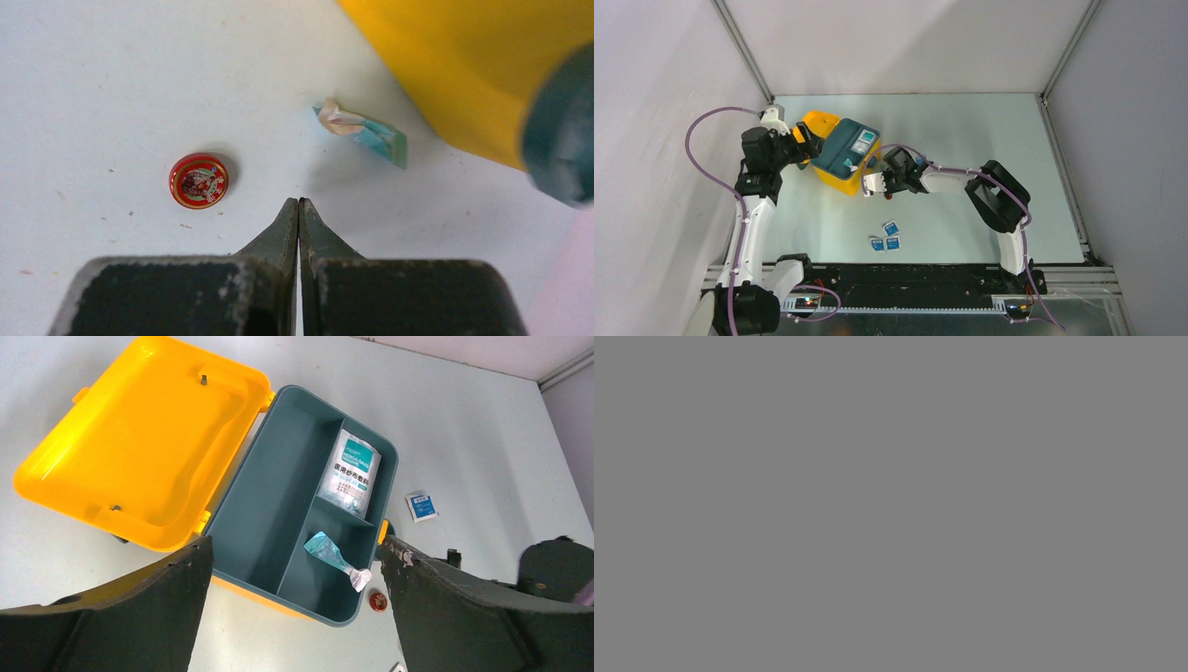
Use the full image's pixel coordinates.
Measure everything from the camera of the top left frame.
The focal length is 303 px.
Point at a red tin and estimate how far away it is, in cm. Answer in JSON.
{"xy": [199, 180], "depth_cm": 13.4}
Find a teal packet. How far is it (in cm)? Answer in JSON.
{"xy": [364, 130], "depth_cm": 16.6}
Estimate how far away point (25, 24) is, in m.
0.10
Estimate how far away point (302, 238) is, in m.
0.10
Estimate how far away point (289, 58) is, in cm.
14.2
